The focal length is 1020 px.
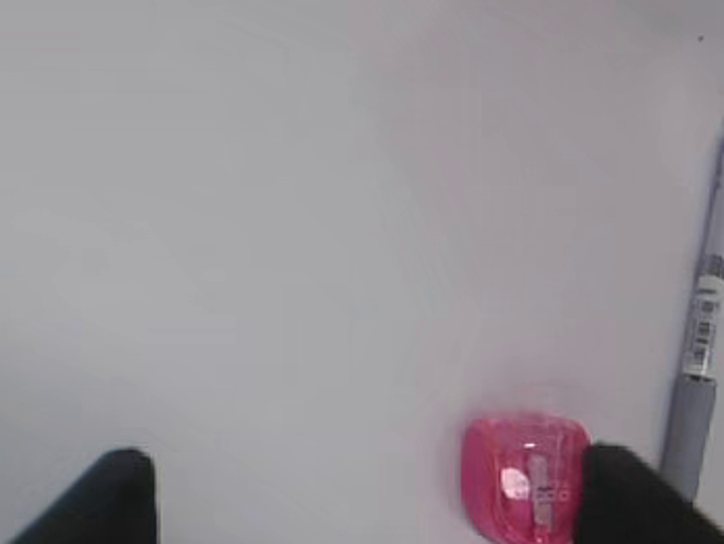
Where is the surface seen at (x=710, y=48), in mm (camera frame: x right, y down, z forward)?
(121, -78, 358)

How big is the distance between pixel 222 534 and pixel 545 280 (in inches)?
5.03

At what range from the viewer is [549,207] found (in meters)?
0.332

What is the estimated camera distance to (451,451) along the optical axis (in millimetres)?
315

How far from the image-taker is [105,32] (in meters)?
0.288

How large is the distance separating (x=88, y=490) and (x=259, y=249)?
7.72 inches

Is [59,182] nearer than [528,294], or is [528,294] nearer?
[59,182]

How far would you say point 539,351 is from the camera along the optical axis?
0.327 metres

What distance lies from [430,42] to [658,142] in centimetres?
8.7

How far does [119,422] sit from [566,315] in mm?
144

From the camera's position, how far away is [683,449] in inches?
13.12

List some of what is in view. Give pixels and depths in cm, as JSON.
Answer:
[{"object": "blue pen", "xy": [714, 309], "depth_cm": 34.0}, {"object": "pink sharpener", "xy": [524, 484], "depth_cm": 30.4}]

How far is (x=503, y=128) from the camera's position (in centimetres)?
32.9

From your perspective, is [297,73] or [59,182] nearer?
[59,182]

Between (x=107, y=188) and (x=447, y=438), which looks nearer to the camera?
(x=107, y=188)

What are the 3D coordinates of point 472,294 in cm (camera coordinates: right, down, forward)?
(3.5, 0.7, 32.1)

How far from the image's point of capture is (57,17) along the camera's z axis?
28.4 cm

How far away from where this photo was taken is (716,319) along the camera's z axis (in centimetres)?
34.0
